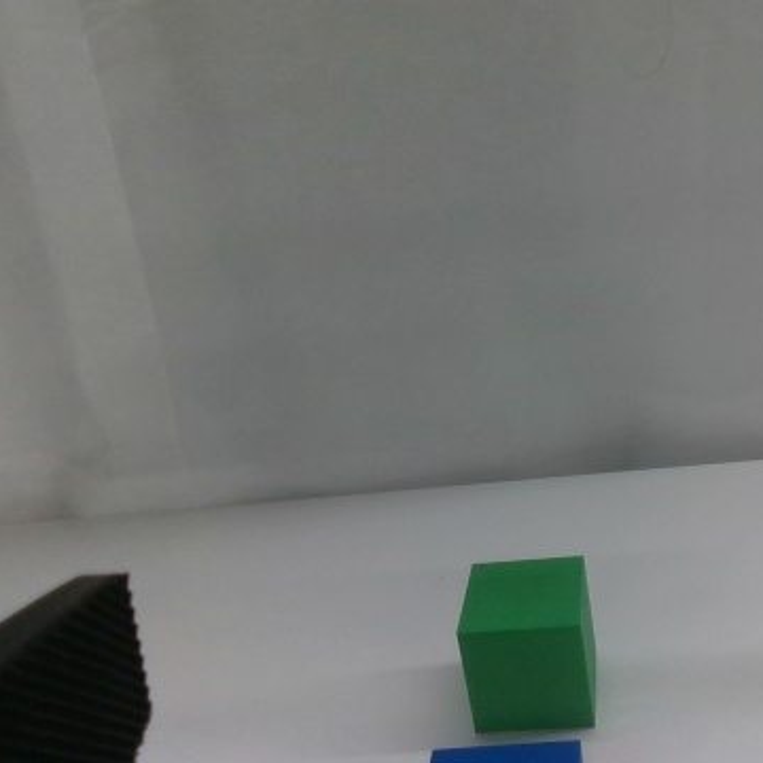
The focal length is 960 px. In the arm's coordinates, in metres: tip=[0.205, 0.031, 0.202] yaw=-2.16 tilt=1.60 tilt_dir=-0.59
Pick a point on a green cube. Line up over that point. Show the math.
Green cube: at (528, 641)
Where the gripper would land: below the picture
Offset right in the picture ≈ -0.016 m
Offset up in the picture ≈ 0.220 m
Picture right, in the arm's axes = (cos(yaw), sin(yaw)) = (cos(-2.16), sin(-2.16)) = (-0.556, -0.831)
Picture up, in the arm's axes = (-sin(yaw), cos(yaw)) = (0.831, -0.556)
Move = offset right × picture right + offset up × picture up = -0.016 × (-0.556, -0.831) + 0.220 × (0.831, -0.556) = (0.192, -0.109) m
Goal = tip + move = (0.205, 0.031) + (0.192, -0.109) = (0.397, -0.078) m
Distance to move = √(0.192² + (-0.109)²) = 0.221 m
Lined up before moving (within 0.02 m)? 0.221 ≥ 0.02, so no
